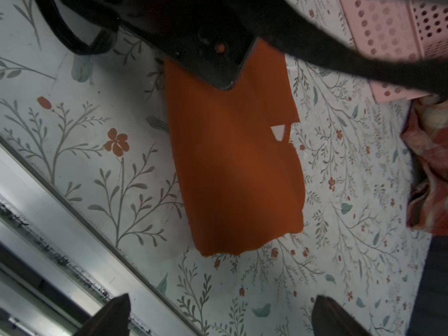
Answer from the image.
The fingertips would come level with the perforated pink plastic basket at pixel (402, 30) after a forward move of 34.1 centimetres.
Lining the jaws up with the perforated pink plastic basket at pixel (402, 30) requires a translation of 26.1 centimetres right and 12.6 centimetres up.
